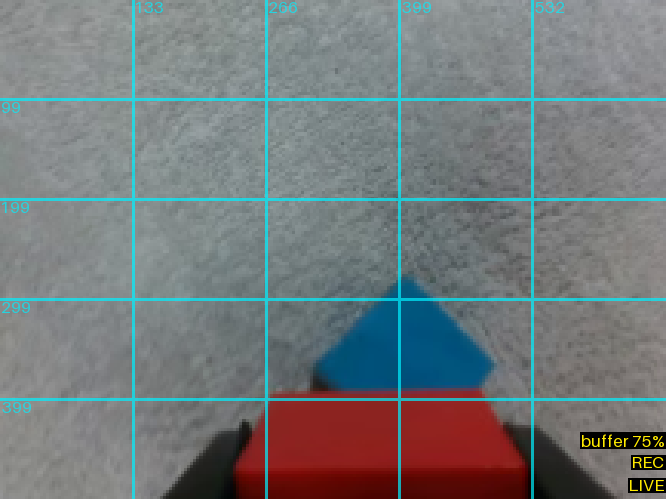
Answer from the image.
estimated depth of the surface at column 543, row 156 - 27.8 centimetres
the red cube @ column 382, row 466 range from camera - 9.4 centimetres
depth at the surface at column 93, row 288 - 25.3 centimetres
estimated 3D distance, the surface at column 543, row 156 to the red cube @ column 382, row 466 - 20.9 centimetres
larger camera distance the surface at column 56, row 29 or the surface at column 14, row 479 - The surface at column 56, row 29
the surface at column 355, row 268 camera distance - 26.2 centimetres
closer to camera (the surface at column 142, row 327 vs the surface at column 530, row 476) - The surface at column 530, row 476
